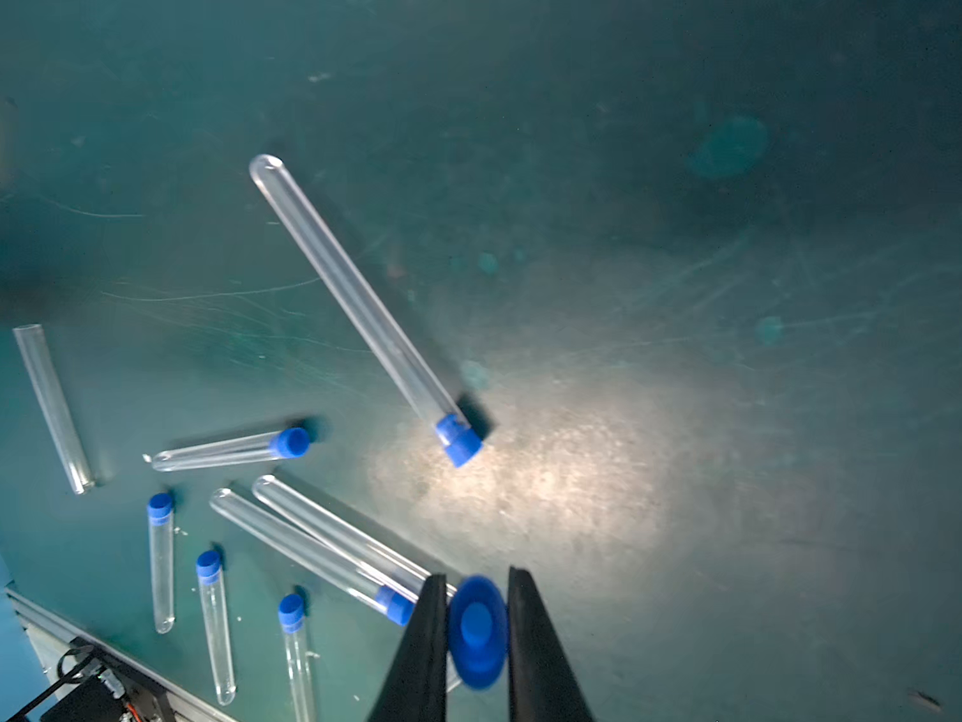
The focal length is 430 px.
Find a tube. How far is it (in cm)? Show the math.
Pixel: (411, 373)
Edges: (255, 157), (471, 457)
Apparent size = √((471 - 255)² + (457 - 157)²) = 370 px
True size ≈ 16.4 cm
Depth = focal length × true size / apparent size = 430 × 16.4 / 370 = 19.1 cm
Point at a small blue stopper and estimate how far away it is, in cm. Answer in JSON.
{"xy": [292, 442], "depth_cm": 24.1}
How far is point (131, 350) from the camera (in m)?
0.306
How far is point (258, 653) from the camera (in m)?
0.352
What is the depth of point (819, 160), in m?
0.121
